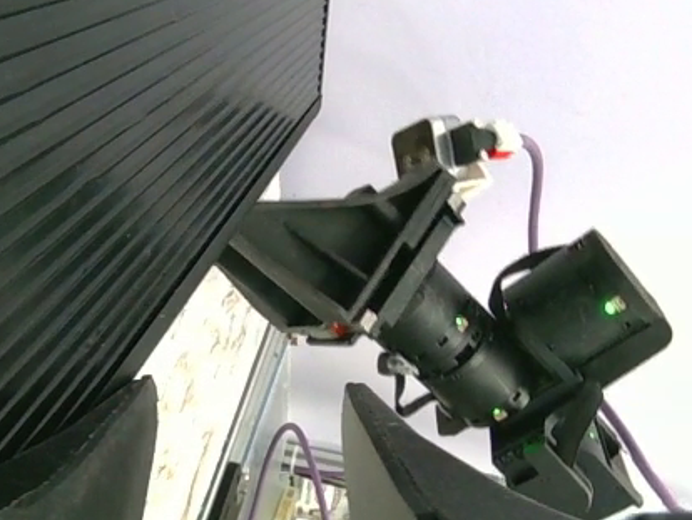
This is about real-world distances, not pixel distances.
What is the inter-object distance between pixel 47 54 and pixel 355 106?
46.1 centimetres

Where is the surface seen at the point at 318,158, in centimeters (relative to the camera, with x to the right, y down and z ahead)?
(-2.5, -8.8, 57.9)

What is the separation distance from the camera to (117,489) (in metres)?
0.11

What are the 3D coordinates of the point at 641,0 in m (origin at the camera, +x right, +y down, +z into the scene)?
(0.191, -0.168, 0.463)

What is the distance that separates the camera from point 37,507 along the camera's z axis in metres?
0.07

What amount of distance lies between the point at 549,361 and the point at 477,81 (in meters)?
0.25

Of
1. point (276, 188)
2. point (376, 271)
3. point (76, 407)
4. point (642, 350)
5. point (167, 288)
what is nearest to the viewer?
point (76, 407)

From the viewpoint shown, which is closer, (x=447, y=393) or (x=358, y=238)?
(x=358, y=238)

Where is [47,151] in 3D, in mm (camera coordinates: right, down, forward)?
(-45, -16, 95)

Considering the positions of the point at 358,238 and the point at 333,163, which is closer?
the point at 358,238

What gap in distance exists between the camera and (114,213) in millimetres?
120

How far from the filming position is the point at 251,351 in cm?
57.3

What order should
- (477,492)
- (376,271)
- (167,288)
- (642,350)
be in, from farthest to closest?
(642,350), (376,271), (167,288), (477,492)

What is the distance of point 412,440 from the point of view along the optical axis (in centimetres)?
10.5

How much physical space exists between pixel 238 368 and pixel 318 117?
21.8cm

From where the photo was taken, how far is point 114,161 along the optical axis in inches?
4.64

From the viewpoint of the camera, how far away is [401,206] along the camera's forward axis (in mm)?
328

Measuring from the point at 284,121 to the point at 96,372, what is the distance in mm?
139

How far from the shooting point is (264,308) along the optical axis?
1.141 ft

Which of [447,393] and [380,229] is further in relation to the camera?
[447,393]

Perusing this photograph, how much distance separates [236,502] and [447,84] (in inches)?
15.57

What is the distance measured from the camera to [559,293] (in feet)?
1.15

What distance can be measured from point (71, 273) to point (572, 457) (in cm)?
31.3
